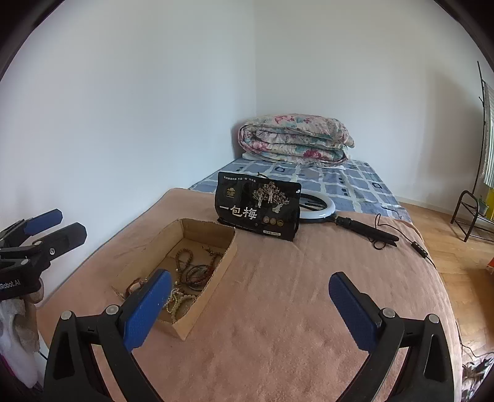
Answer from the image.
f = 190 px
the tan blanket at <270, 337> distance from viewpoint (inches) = 10
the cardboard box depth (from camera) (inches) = 19
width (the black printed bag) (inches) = 6
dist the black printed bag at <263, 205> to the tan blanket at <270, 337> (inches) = 13
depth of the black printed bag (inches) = 19
